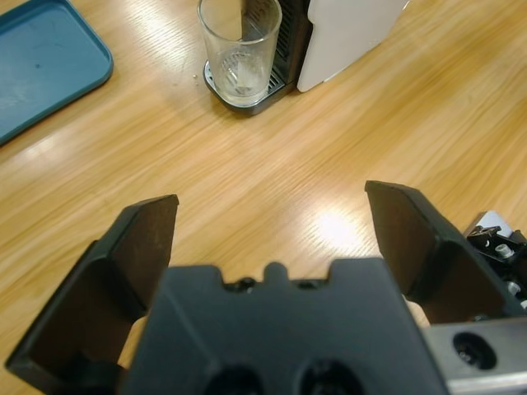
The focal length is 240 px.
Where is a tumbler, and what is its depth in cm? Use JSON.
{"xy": [240, 45], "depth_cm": 21.0}
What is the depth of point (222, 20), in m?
0.24
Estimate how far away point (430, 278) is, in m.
0.08
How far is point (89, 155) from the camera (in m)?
0.28
